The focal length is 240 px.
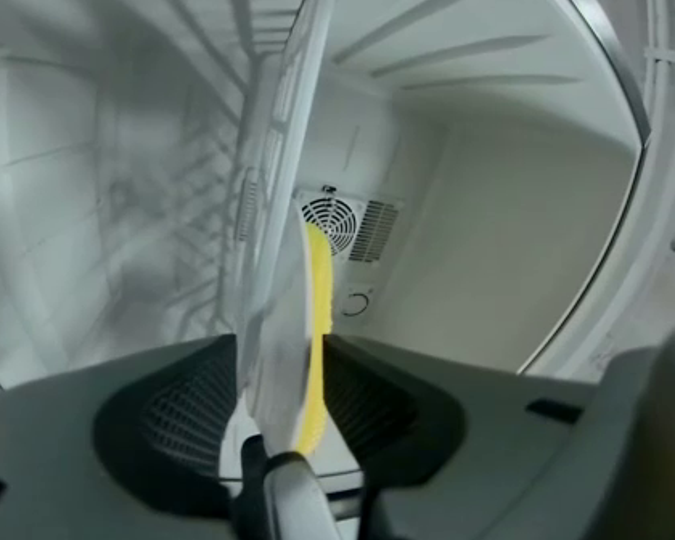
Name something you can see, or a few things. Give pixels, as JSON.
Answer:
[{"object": "plate", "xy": [280, 288]}]

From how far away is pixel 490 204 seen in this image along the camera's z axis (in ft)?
0.763

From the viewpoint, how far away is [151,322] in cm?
27.4

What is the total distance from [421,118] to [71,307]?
0.427 metres

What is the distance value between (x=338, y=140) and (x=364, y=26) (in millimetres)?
143

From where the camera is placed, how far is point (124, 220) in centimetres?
20.9

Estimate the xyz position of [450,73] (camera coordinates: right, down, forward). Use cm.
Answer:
(8.7, -13.2, 13.3)

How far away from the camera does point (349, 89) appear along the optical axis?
0.685ft

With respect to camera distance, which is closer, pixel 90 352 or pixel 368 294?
pixel 90 352

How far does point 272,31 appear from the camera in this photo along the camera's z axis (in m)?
0.114

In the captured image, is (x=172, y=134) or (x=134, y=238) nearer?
(x=172, y=134)

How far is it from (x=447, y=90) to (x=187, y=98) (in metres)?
0.244

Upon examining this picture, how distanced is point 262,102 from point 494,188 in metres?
0.251

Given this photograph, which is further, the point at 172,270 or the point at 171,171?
the point at 172,270

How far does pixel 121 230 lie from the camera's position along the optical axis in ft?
0.695

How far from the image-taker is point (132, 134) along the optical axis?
0.535 feet

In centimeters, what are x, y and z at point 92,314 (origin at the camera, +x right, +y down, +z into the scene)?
(-26.1, 6.4, 18.8)

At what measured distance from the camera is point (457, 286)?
0.274m
